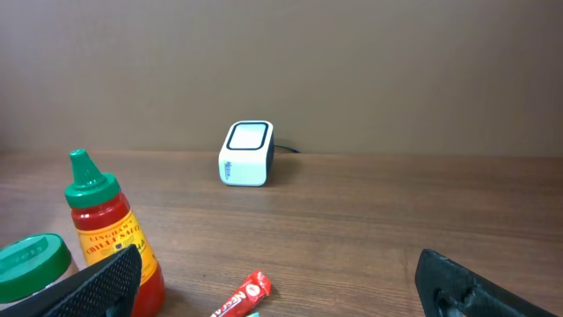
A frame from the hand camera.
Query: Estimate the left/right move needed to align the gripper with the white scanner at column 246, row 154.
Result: left by 60 mm
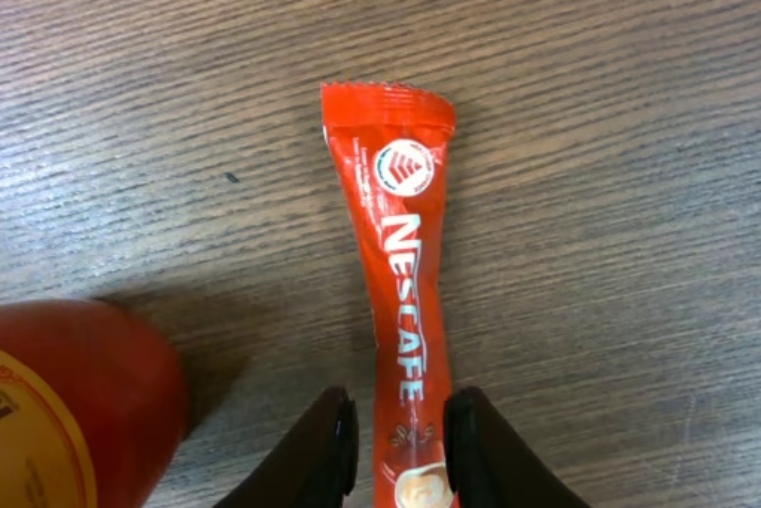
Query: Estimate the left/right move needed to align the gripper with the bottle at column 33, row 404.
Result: left by 65 mm
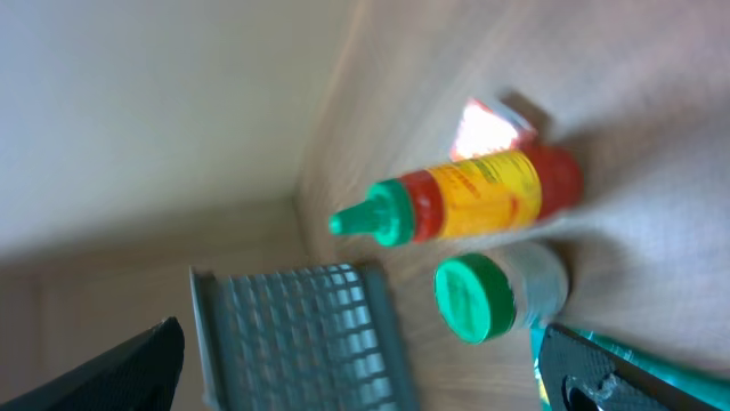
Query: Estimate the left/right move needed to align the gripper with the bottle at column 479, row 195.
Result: right by 71 mm
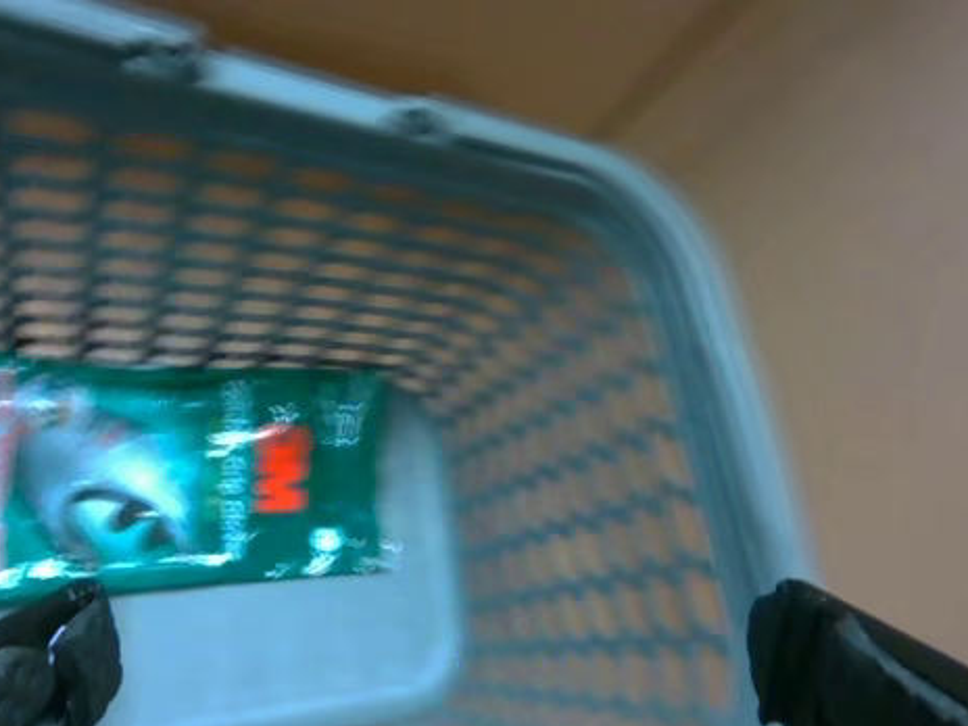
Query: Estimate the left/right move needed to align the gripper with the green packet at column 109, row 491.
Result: left by 188 mm
